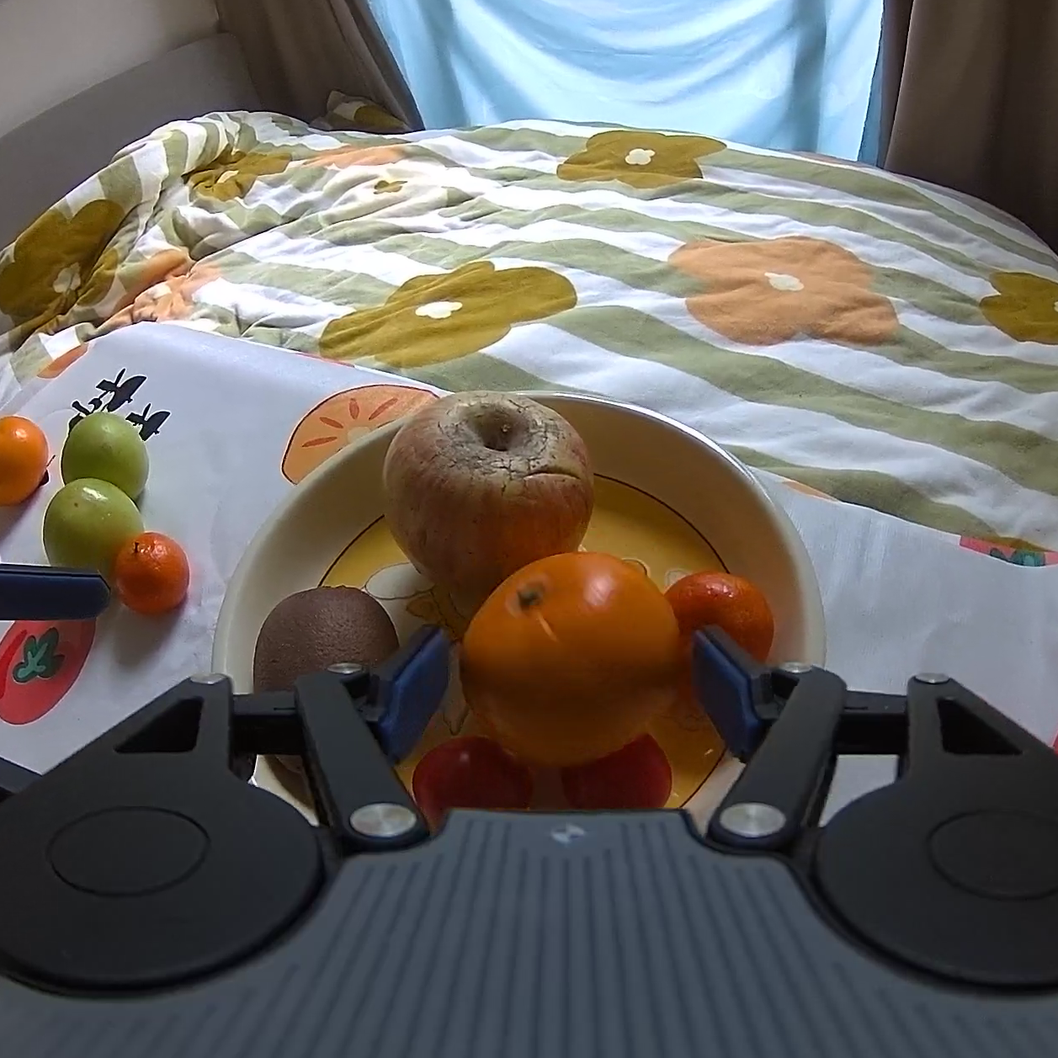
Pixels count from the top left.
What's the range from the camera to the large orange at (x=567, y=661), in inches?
4.9
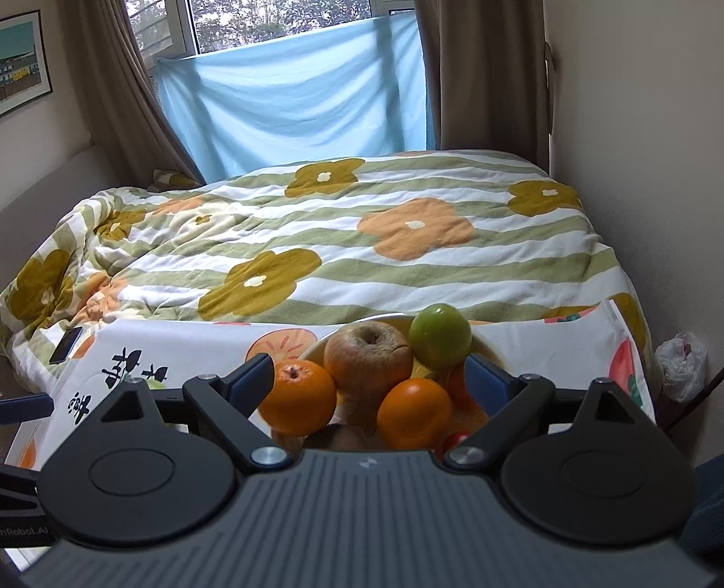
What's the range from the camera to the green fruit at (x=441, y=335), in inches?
10.1
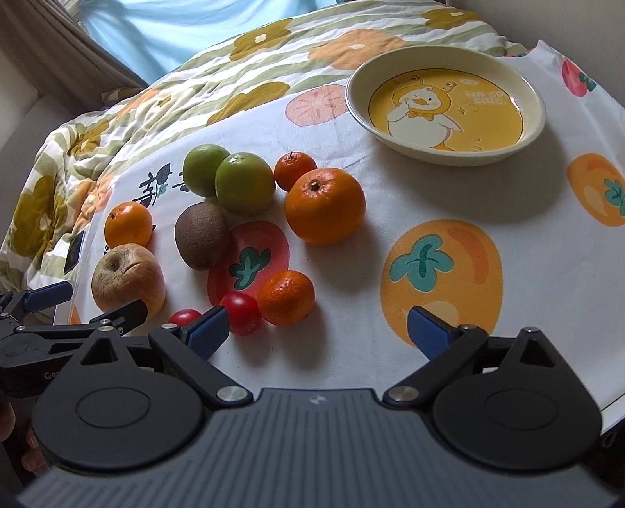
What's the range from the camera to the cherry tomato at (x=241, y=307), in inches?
7.6
